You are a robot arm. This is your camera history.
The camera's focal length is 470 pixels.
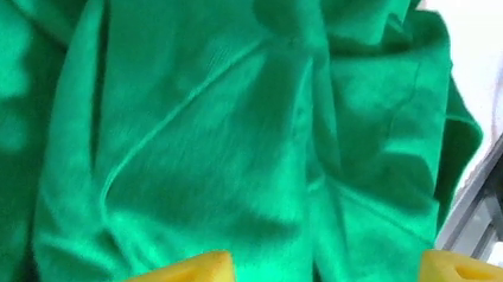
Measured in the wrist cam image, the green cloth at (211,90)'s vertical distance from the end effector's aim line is twenty millimetres up.
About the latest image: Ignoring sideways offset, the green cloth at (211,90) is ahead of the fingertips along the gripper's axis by forty-five millimetres.
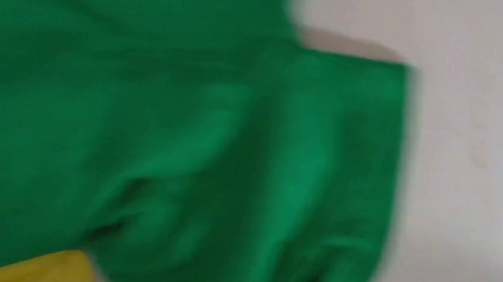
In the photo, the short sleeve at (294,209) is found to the left of the gripper.
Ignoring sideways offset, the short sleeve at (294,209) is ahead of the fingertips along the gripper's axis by one hundred fifty millimetres.
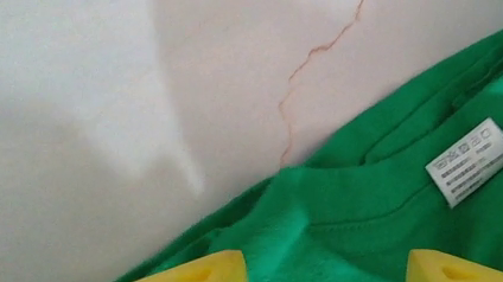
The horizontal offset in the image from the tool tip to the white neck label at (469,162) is fifty-four millimetres to the right.
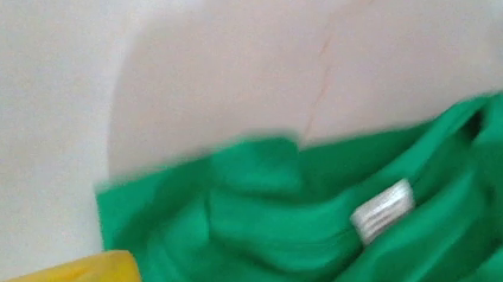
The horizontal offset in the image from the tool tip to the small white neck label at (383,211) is twenty-eight millimetres to the right.
